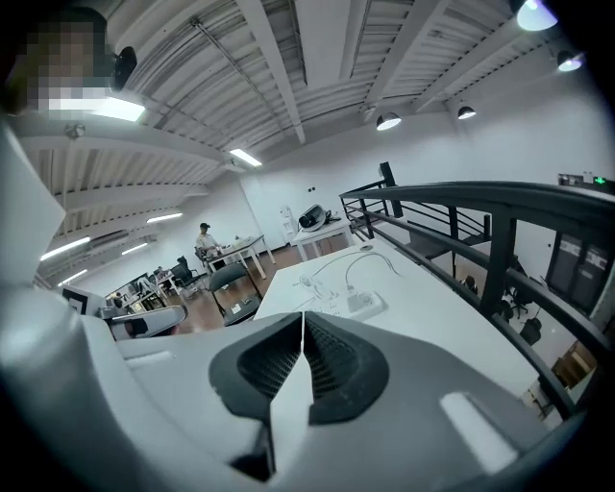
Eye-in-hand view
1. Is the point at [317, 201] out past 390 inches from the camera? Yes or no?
No
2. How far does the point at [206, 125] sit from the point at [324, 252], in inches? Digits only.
111.8
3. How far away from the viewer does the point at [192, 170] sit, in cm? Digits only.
273.8
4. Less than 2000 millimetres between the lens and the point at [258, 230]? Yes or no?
No
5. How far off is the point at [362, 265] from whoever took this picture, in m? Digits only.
0.545
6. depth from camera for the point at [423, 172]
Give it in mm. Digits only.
3139
